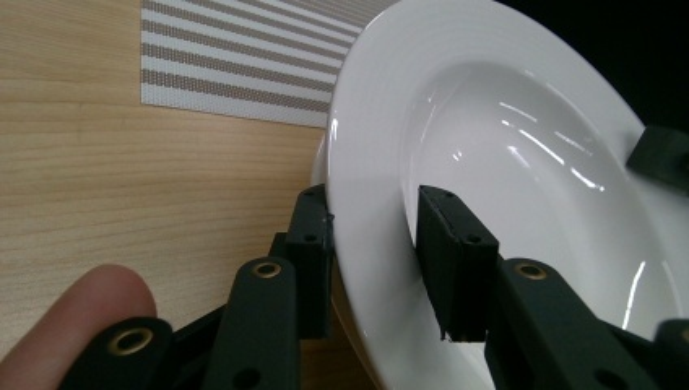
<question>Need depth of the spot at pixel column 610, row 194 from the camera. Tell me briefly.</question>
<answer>The spot at pixel column 610, row 194 appears at a camera distance of 0.179 meters.</answer>
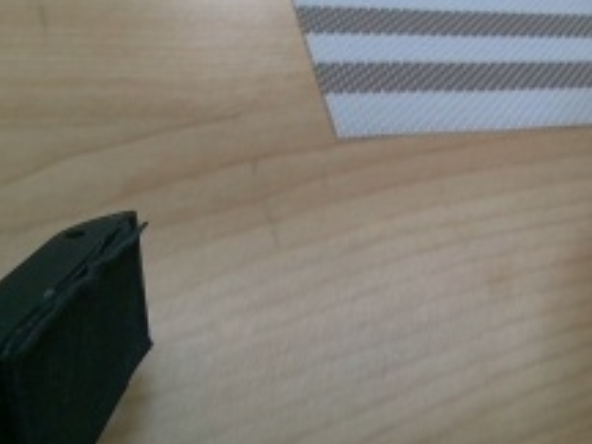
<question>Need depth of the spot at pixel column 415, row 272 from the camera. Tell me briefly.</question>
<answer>The spot at pixel column 415, row 272 appears at a camera distance of 0.135 meters.</answer>
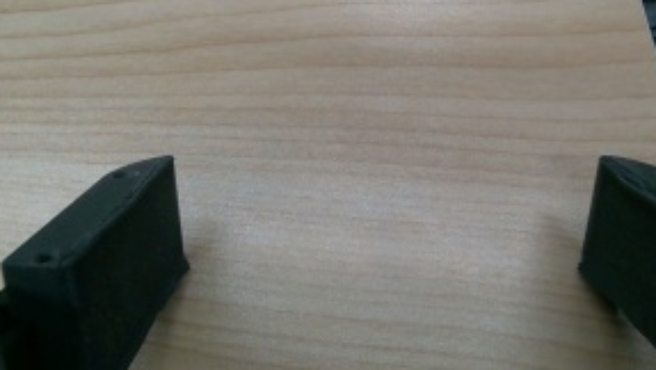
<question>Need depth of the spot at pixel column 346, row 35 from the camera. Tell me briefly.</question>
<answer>The spot at pixel column 346, row 35 appears at a camera distance of 0.128 meters.</answer>
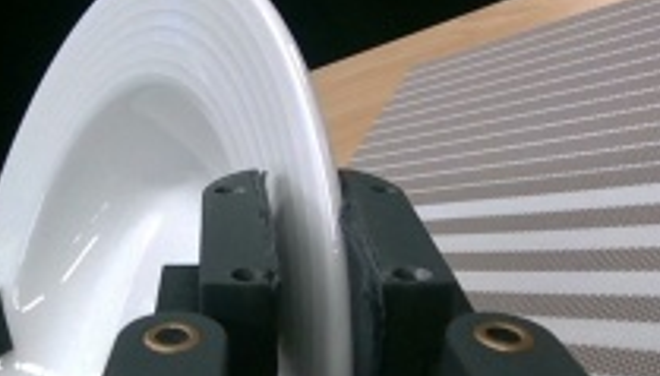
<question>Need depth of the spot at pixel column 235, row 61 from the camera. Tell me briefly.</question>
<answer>The spot at pixel column 235, row 61 appears at a camera distance of 0.118 meters.</answer>
